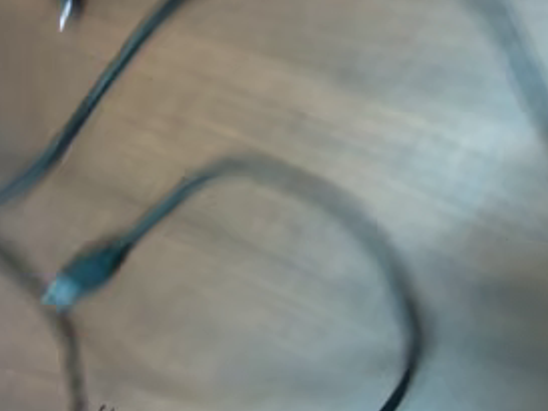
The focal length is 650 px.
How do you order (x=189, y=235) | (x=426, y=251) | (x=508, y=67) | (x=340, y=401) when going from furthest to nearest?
(x=189, y=235)
(x=340, y=401)
(x=426, y=251)
(x=508, y=67)

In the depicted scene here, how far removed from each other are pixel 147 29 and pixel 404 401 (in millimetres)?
197

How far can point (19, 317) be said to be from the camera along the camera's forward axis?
351 mm

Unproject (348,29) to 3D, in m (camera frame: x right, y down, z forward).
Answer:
(0.030, -0.071, 0.260)

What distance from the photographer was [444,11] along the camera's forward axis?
242mm

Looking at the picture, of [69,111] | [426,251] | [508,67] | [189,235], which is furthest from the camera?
[69,111]

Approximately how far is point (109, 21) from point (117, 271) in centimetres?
11.5

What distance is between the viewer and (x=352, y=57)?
260 mm

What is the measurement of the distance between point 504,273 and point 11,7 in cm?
26.0

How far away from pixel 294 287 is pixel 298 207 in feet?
0.114

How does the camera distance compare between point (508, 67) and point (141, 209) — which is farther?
point (141, 209)

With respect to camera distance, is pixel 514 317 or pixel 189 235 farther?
pixel 189 235

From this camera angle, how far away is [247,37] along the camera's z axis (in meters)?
0.279

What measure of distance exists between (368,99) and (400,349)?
0.103m

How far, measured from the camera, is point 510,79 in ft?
0.768

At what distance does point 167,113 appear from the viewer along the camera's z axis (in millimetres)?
300

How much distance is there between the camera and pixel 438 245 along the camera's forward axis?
0.252m

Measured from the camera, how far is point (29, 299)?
0.347 meters

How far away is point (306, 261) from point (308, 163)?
42 millimetres

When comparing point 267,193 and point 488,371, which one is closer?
point 488,371

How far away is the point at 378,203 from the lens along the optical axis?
0.262 meters

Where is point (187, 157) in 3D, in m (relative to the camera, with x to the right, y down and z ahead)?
(-0.037, -0.021, 0.298)

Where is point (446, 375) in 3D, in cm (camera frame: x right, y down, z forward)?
(7.0, 6.9, 25.6)
